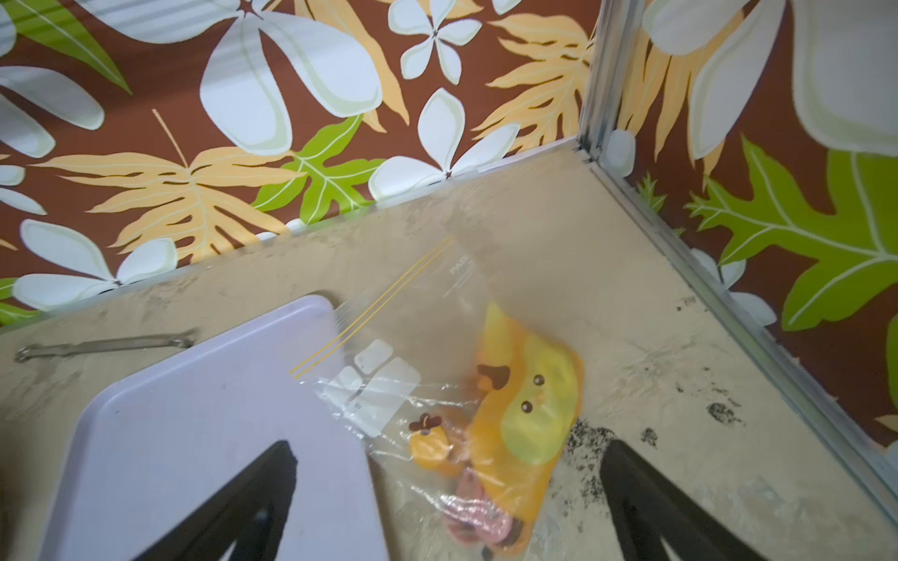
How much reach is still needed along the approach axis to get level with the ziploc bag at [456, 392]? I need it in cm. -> 10.6
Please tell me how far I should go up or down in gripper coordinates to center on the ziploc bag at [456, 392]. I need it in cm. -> 8.1 down
